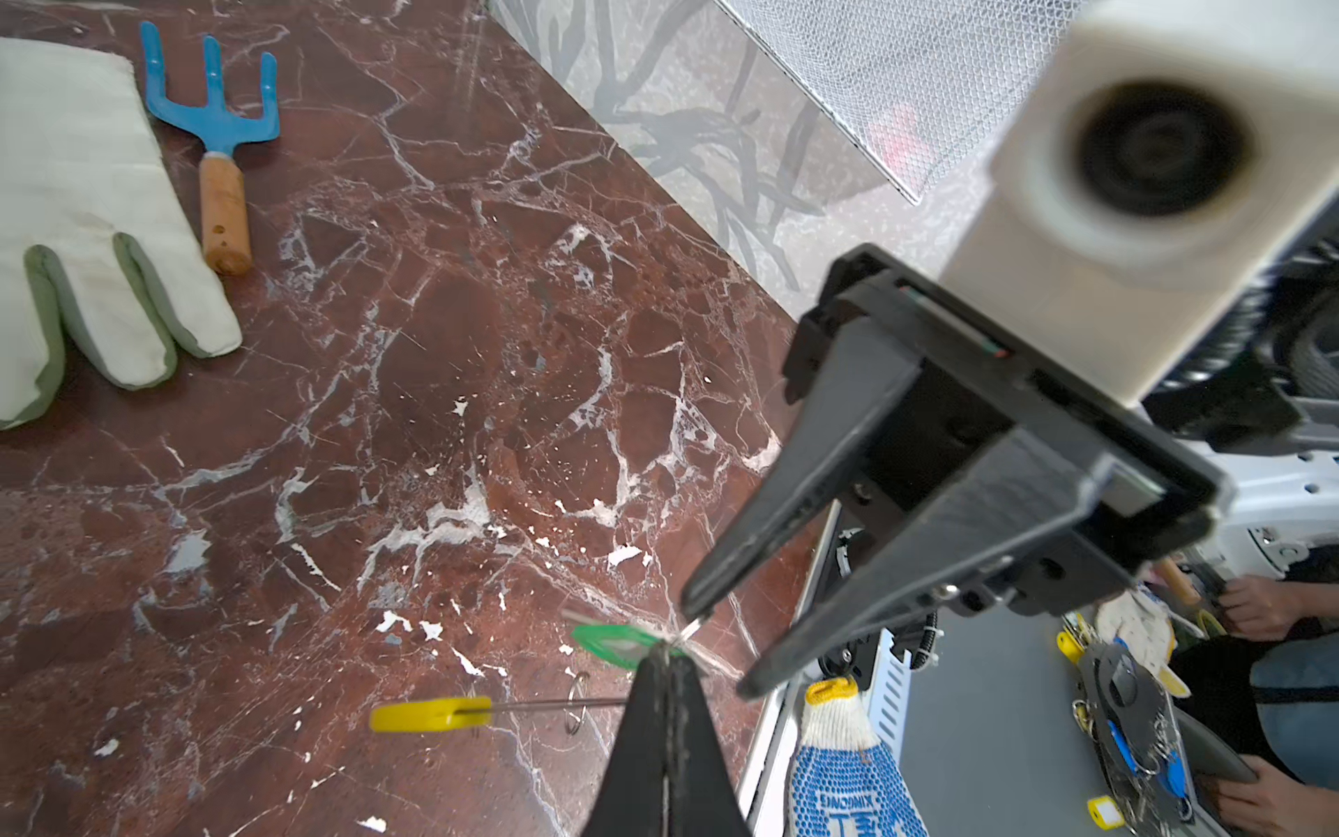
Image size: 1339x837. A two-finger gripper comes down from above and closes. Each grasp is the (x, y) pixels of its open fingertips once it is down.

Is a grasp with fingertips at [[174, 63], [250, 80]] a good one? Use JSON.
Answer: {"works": true}

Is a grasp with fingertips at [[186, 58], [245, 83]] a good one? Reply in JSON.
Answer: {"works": true}

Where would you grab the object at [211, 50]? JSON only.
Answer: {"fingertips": [[204, 115], [222, 51]]}

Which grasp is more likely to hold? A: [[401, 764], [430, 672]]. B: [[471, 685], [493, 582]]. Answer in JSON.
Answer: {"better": "A", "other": "misses"}

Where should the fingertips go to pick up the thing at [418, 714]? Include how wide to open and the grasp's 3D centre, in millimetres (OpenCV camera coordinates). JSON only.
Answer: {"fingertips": [[415, 764], [434, 672]], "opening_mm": 32, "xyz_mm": [-104, 120, 201]}

